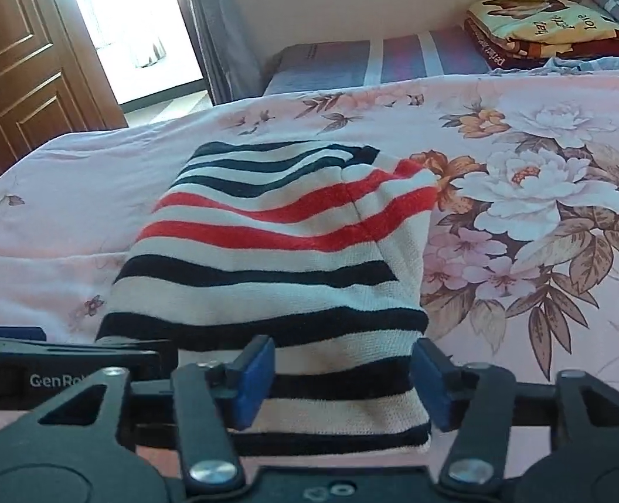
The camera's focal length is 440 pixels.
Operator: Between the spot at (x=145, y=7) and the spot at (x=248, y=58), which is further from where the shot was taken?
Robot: the spot at (x=145, y=7)
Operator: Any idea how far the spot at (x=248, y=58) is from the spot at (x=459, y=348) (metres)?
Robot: 1.92 m
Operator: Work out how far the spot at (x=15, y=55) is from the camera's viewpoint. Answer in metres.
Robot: 1.65 m
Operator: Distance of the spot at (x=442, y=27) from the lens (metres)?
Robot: 1.68 m
